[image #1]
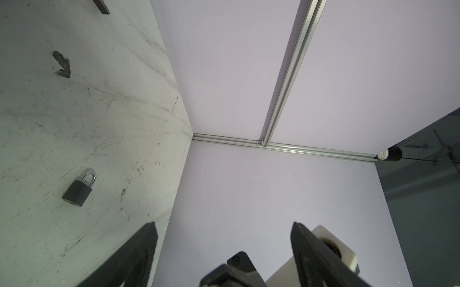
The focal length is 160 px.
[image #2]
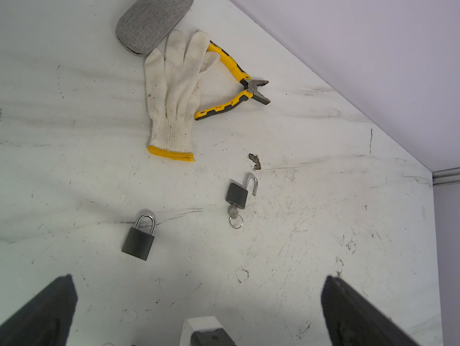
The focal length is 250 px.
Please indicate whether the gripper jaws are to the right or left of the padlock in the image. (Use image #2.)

Right.

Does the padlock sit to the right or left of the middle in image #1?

Left.

